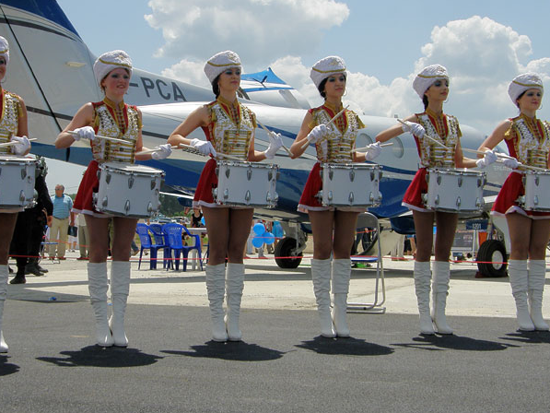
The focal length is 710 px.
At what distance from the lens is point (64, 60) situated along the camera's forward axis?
12.6m

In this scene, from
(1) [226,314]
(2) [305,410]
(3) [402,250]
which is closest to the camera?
(2) [305,410]

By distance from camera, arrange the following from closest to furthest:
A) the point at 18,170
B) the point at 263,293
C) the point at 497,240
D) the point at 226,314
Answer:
the point at 18,170 → the point at 226,314 → the point at 263,293 → the point at 497,240

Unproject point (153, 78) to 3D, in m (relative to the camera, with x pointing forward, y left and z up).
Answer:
(14.55, 2.51, 2.63)

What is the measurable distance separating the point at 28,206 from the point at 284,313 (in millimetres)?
3220

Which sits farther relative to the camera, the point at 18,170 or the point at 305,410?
the point at 18,170

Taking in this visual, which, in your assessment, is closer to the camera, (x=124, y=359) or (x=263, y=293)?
(x=124, y=359)

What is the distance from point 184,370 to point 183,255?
432 inches

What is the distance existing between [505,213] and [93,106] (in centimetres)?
344

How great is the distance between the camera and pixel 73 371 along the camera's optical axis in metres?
3.85

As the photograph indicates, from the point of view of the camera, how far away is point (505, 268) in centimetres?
1426

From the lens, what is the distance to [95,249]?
4776 mm

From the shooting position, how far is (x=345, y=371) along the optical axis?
405 centimetres

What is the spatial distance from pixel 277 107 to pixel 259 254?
934 centimetres

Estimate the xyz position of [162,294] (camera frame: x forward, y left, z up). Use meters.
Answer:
(8.96, 1.42, -1.11)

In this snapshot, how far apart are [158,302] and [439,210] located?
3.63 m

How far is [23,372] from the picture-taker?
3.81m

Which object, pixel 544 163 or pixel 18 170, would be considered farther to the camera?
pixel 544 163

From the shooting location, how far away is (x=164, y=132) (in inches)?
462

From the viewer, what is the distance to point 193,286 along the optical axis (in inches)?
409

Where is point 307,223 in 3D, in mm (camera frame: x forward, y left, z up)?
(15156, -680, -360)

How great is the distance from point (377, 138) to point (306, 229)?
984cm

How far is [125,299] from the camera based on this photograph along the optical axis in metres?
4.85
